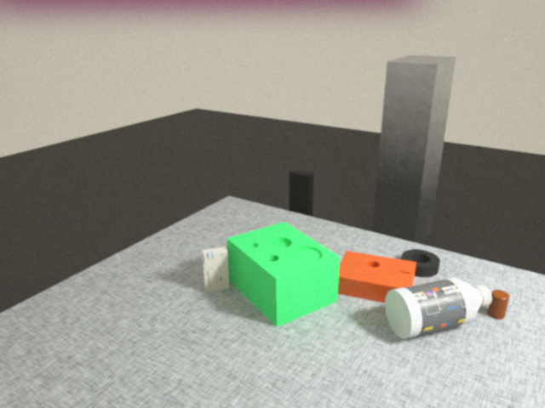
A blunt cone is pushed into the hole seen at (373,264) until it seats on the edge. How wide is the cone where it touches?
2.0 cm.
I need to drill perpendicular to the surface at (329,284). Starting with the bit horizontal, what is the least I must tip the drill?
0 deg.
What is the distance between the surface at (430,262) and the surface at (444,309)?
17.7 cm.
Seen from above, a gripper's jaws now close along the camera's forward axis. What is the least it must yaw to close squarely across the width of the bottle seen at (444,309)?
18 deg.
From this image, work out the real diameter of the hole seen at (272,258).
1.9 cm.
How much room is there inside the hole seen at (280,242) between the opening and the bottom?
0.9 cm.
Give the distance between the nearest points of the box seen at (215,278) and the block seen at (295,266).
0.5 cm.
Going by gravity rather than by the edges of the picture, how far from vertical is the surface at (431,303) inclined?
49 deg.
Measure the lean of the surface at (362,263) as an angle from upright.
90 deg.
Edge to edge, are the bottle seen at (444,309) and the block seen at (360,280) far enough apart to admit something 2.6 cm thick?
No.
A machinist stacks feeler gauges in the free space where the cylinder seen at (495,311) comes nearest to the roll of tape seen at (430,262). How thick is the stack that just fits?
10.8 cm.
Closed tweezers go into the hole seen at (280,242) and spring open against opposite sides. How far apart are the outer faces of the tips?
3.7 cm.
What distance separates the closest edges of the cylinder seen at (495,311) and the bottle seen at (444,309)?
0.8 cm.
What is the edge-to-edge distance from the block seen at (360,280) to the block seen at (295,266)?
1.0 cm.
